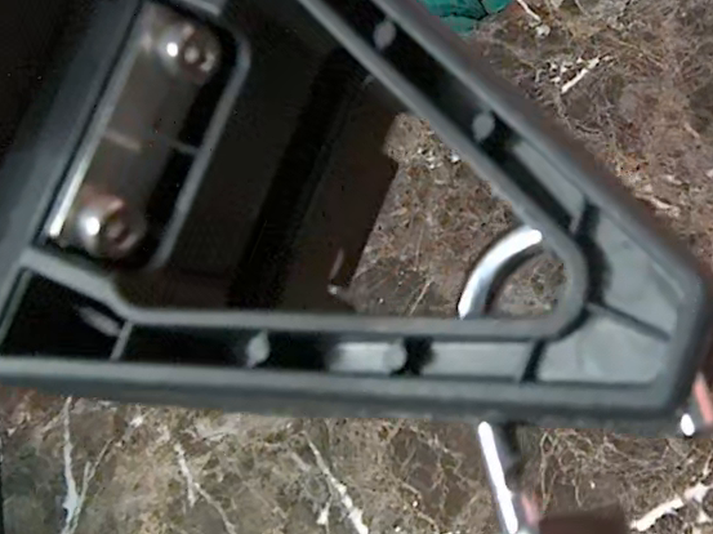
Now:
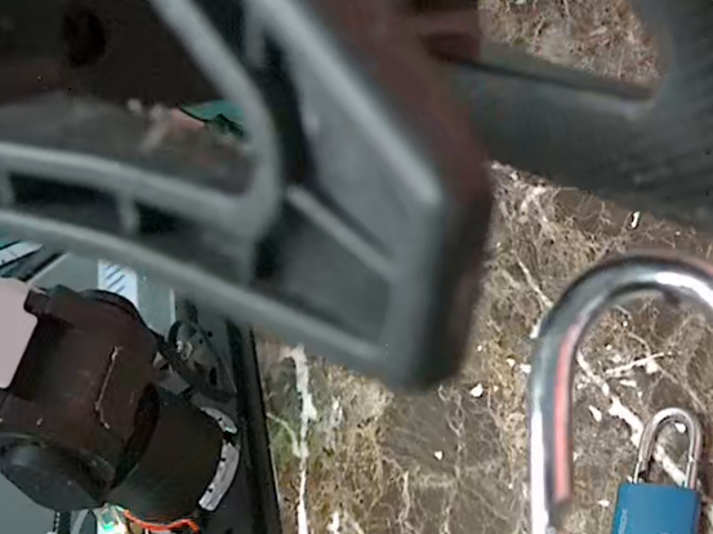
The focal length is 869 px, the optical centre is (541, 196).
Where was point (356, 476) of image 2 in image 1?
out of view
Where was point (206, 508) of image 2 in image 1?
out of view
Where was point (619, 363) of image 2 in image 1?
out of view
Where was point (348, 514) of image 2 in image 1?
out of view
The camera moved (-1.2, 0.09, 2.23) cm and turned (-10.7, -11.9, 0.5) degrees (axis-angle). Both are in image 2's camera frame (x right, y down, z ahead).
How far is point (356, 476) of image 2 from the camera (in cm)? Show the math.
In image 1: out of view, so can't triangulate
Estimated depth: about 47.2 cm
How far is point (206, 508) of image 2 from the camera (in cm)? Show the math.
In image 1: out of view, so can't triangulate
Estimated depth: about 49.1 cm
